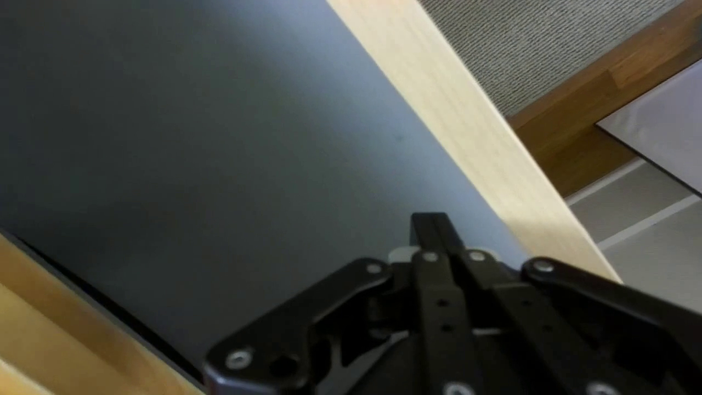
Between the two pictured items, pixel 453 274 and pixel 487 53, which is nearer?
pixel 453 274

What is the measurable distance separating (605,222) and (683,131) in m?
0.20

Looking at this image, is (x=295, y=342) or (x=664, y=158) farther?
(x=664, y=158)

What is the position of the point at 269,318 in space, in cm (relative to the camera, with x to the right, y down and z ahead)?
(-2.1, 2.9, 9.8)

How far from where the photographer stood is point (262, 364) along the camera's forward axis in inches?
3.32

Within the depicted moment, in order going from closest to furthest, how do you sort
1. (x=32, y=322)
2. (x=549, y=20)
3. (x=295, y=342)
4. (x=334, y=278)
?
(x=295, y=342) → (x=334, y=278) → (x=32, y=322) → (x=549, y=20)

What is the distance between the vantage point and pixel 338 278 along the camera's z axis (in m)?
0.12

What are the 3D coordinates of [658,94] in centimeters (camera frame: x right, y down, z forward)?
(59.6, -20.4, 78.6)

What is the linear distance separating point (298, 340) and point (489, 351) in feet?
0.14

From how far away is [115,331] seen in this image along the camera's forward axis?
0.638ft

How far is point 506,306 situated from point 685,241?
0.72m

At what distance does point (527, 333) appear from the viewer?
86 millimetres

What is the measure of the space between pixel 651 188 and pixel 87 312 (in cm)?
88.0

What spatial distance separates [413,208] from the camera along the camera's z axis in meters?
0.19

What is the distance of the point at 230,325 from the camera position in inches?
8.97

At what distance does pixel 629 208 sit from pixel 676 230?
0.338 ft

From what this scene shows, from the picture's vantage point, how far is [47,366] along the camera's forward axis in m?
0.16

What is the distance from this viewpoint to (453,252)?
13.5cm

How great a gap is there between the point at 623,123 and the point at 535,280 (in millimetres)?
853

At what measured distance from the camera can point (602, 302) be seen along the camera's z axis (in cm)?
10.3

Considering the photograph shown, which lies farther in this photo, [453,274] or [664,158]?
[664,158]

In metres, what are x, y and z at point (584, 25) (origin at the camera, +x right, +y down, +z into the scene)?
(0.446, -0.335, 0.777)

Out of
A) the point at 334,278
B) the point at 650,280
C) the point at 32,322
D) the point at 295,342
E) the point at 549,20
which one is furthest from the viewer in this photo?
the point at 549,20
